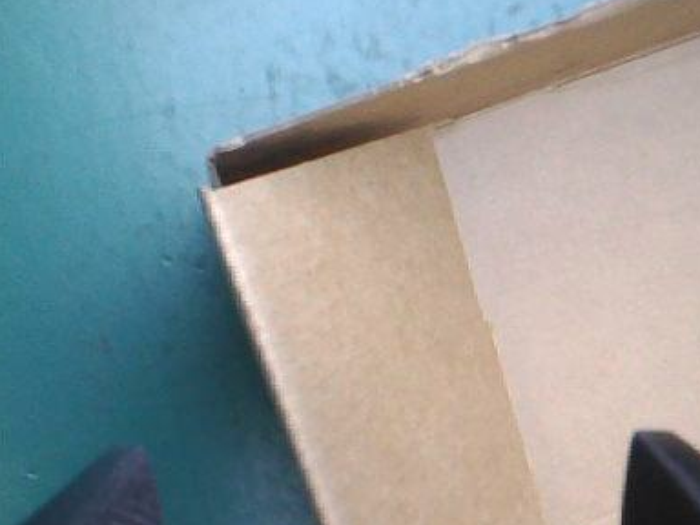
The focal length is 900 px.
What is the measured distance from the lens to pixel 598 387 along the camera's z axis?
11.66 inches

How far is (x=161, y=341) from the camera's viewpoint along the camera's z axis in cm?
28.4

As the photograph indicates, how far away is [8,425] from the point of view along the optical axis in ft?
0.92

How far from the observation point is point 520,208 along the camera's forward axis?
0.29 m

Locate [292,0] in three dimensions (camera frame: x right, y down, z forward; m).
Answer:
(-0.018, -0.082, 0.283)

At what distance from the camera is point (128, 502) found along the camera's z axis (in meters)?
0.10

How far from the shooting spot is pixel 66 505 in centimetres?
9.9

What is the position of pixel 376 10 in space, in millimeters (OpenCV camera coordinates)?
(8, -80, 286)

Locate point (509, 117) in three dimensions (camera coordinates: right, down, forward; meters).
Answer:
(0.052, -0.047, 0.291)

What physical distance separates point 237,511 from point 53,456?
59 millimetres

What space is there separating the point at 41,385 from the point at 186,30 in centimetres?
11.8

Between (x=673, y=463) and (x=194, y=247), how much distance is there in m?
0.20

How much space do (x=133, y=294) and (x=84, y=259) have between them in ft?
0.06

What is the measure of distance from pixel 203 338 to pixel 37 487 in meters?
0.07

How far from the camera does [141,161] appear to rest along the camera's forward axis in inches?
11.04

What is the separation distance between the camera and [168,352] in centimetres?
28.4

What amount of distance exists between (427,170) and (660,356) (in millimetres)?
103

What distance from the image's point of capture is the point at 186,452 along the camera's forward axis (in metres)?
0.29
